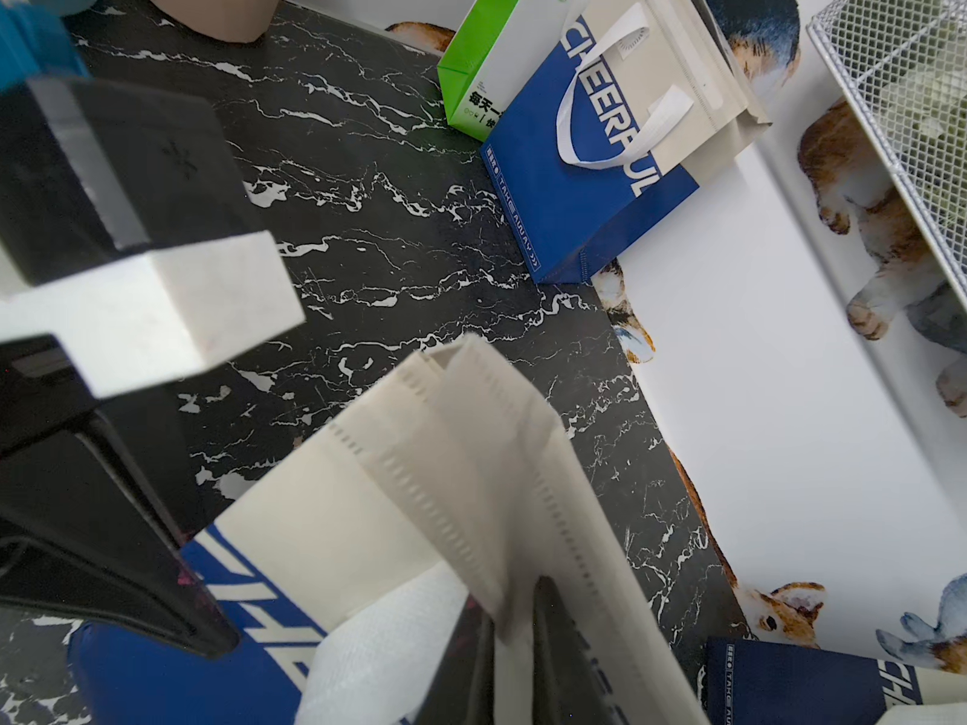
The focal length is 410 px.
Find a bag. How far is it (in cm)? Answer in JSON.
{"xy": [640, 92], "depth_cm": 40.1}
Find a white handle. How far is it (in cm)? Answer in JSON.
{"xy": [672, 107], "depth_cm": 37.4}
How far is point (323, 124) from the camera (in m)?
0.406
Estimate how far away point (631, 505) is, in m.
0.484
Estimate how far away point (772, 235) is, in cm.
47.2
